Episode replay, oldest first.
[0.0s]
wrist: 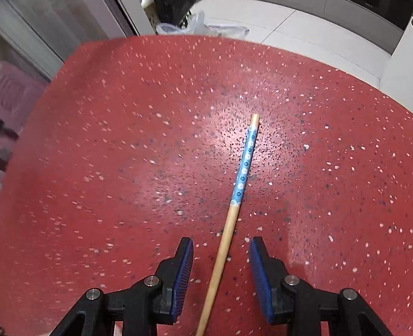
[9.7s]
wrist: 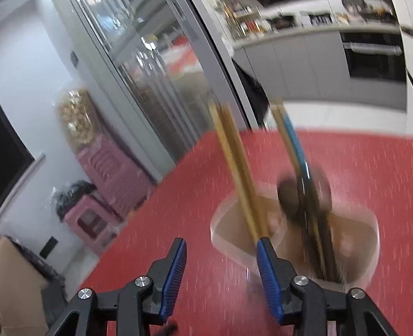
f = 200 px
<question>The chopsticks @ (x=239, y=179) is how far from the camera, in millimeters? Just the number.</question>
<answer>210</answer>
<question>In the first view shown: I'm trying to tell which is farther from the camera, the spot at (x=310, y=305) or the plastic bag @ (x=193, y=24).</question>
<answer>plastic bag @ (x=193, y=24)</answer>
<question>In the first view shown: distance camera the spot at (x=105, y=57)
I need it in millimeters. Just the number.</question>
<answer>304</answer>
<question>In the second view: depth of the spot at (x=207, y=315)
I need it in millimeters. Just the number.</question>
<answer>237</answer>
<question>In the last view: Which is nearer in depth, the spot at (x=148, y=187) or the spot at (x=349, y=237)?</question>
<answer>spot at (x=349, y=237)</answer>
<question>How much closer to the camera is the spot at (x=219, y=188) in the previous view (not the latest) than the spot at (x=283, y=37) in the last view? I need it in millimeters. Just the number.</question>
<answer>1333</answer>
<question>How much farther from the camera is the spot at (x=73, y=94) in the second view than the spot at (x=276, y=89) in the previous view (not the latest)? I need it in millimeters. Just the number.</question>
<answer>977</answer>
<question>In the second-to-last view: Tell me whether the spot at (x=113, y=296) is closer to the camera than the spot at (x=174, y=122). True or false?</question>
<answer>true</answer>
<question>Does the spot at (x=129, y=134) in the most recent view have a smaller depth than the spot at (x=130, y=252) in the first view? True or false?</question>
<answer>false</answer>
